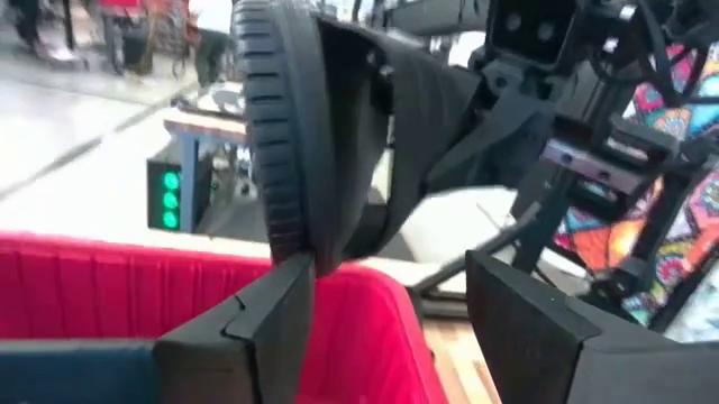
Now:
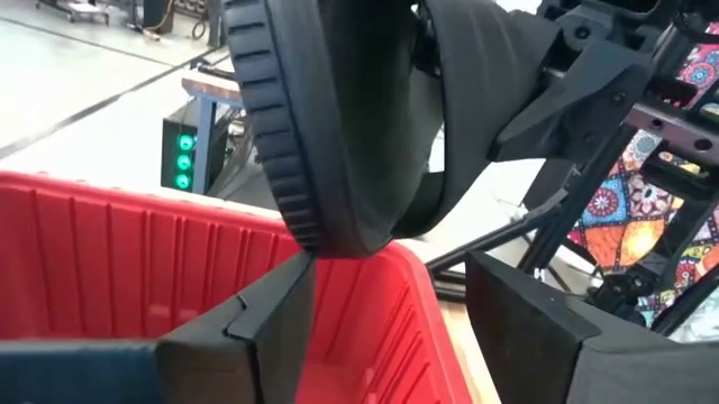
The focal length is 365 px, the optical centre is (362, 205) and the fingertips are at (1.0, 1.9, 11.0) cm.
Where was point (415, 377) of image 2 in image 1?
[402, 401]
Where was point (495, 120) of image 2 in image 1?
[428, 158]
